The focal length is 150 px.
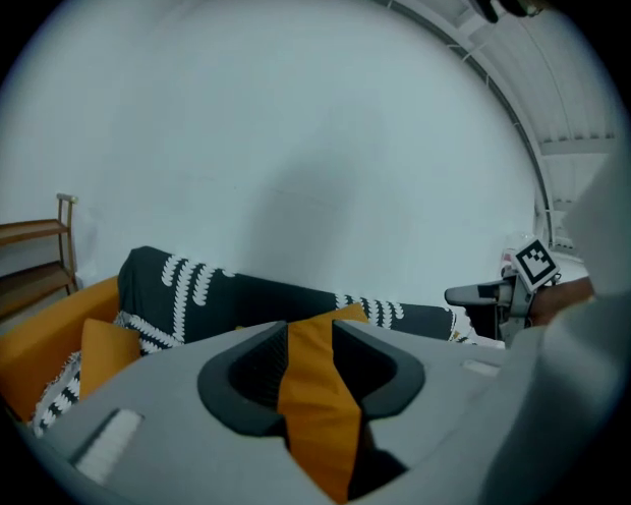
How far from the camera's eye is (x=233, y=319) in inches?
16.73

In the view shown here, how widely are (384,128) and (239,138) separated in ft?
1.702

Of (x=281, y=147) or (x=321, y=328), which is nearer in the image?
(x=321, y=328)

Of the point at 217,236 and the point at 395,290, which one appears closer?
the point at 217,236

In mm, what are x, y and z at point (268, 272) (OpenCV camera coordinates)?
(-158, 67, 499)

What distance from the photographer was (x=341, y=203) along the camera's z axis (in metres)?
0.494

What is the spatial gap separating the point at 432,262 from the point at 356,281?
39.2cm

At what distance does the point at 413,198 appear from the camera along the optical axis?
0.534 metres

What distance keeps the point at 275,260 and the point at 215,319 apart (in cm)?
27.2

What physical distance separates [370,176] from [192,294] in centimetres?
70.9

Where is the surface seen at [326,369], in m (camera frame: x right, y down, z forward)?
(0.025, 0.263, 0.299)

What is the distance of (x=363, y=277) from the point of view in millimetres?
563

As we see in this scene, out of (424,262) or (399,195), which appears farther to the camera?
(424,262)

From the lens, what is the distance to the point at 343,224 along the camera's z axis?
510 mm

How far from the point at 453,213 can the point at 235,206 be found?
931 mm

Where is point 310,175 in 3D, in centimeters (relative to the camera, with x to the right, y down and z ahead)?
(-1.4, -24.7, 46.1)

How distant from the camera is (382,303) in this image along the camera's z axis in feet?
1.895

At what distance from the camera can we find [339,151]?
0.456 meters

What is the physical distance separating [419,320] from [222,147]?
102.5cm

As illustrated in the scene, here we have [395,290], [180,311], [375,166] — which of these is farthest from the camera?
[395,290]

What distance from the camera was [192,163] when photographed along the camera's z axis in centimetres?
38.3

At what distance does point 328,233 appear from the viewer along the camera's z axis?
0.509 metres

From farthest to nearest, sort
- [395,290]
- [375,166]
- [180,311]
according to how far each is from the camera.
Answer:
[395,290] → [375,166] → [180,311]
